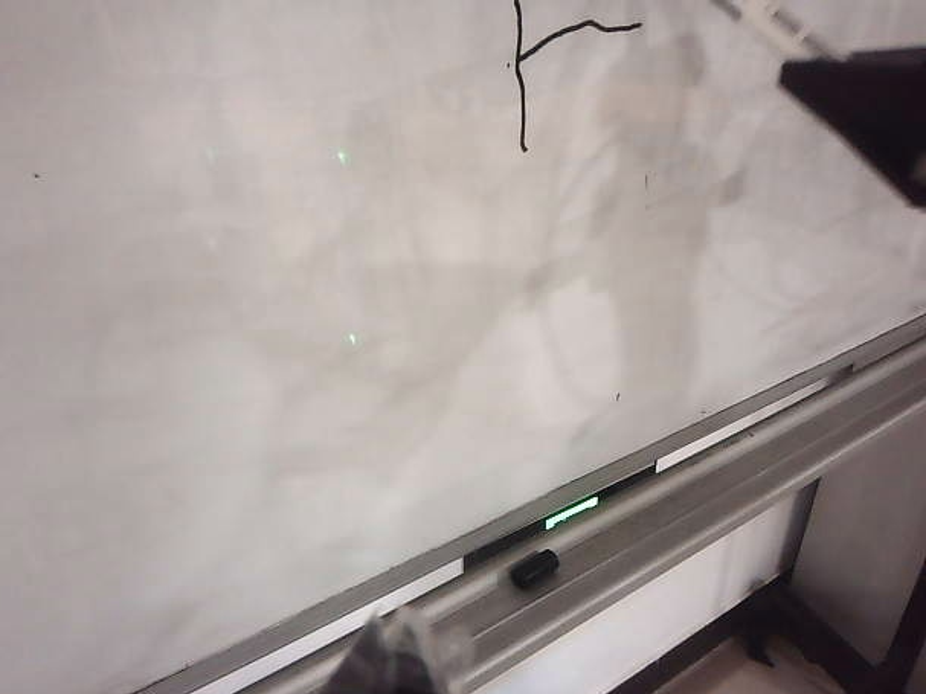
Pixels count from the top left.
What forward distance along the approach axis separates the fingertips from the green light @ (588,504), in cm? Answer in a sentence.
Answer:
Along the tool axis, the green light @ (588,504) sits beyond the tool tip by 34.0 cm.
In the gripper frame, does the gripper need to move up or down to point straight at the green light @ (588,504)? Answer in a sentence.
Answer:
In the gripper's frame, pointing straight at the green light @ (588,504) requires the gripper to move down.
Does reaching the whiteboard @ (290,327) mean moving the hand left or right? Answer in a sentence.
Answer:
To center on the whiteboard @ (290,327), the arm must translate left.
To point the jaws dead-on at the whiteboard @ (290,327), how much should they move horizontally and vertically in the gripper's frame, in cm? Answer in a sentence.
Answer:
To center the whiteboard @ (290,327) on the tool axis, the gripper moves 6.6 cm to the left and 5.7 cm down.
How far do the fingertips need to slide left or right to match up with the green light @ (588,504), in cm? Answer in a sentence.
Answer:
The lateral shift required before the jaws line up with the green light @ (588,504) is 10.8 cm to the right.
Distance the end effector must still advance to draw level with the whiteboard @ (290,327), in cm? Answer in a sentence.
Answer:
In the pointing direction, the distance still to close between the jaws and the whiteboard @ (290,327) is 22.0 cm.
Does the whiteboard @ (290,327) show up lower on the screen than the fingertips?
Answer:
No.
